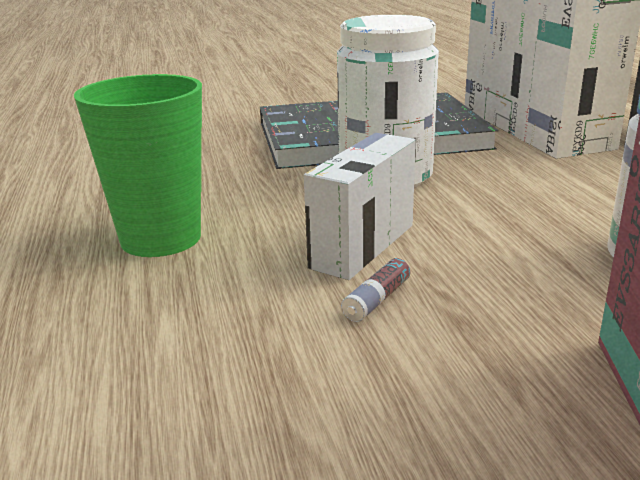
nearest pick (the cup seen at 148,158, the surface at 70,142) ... cup seen at 148,158
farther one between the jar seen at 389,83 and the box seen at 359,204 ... jar
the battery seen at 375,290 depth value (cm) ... 35.9
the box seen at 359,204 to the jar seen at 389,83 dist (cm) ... 12.2
